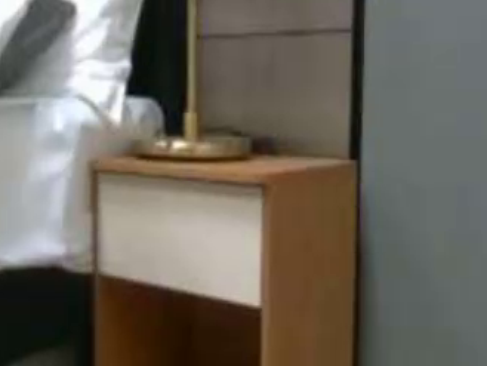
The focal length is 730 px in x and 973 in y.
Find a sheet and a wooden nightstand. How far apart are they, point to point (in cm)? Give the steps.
Sheet: pixel (8, 185), depth ≈ 113.1 cm
Wooden nightstand: pixel (225, 260), depth ≈ 112.7 cm
Gap in the image plane ≈ 34.9 cm
Depth gap = 113.1 - 112.7 = 0.4 cm
Straight-line distance = √(gap in the image plane² + depth gap²) = √(34.9² + 0.4²) = 34.9 cm
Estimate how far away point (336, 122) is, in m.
1.350
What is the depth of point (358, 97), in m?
1.333
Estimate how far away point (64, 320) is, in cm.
131.4
